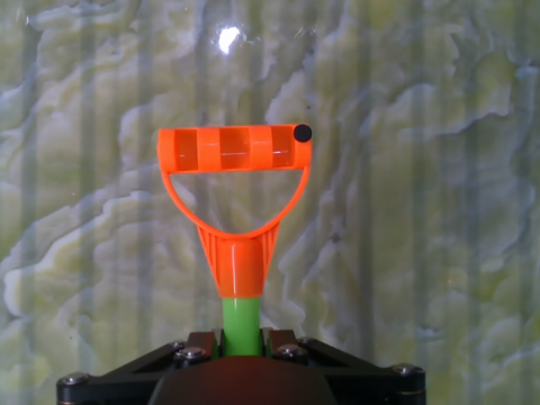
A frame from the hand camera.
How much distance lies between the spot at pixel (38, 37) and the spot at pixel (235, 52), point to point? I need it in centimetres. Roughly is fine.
approx 14 cm
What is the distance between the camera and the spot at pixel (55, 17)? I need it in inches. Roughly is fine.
The depth is 14 in.
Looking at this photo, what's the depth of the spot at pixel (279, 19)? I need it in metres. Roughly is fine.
Roughly 0.37 m.
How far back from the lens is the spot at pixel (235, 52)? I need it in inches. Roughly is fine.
I'd estimate 14 in.
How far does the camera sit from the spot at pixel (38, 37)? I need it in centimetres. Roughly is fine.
Roughly 35 cm from the viewpoint.
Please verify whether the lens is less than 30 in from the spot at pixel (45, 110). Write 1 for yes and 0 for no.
1
